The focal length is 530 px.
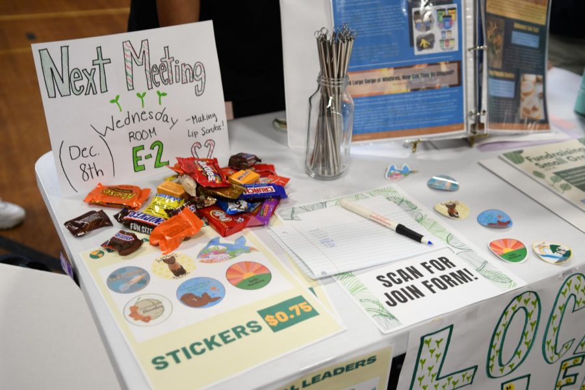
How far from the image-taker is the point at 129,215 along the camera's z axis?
907mm

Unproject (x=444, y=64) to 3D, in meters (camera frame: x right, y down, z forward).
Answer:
(0.34, -0.29, 1.18)

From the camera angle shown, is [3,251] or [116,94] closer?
[116,94]

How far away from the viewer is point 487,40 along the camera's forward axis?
1.18 meters

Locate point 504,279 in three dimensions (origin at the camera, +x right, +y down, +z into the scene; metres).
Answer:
(0.33, 0.13, 0.83)

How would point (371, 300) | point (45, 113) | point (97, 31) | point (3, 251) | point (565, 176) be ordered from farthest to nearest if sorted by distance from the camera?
point (97, 31)
point (3, 251)
point (565, 176)
point (45, 113)
point (371, 300)

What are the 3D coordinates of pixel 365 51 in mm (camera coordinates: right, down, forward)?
(158, -310, 1150)

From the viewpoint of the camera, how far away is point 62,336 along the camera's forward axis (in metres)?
1.00

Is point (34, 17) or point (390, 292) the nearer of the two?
point (390, 292)

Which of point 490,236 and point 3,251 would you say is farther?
point 3,251

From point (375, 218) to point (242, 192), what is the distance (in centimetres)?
24

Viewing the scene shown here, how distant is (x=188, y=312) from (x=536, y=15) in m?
1.06

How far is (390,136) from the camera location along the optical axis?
1.20 metres

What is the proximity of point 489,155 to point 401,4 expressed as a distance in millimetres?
390

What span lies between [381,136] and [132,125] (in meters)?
0.54

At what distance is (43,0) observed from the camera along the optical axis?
4973mm

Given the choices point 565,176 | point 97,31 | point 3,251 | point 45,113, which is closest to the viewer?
point 45,113

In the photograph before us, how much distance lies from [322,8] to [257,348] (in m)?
0.74

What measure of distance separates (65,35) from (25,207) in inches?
89.0

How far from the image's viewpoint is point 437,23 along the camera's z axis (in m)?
1.16

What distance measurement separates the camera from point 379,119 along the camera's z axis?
3.90ft

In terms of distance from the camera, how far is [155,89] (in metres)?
1.02

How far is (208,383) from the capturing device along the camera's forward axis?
64cm
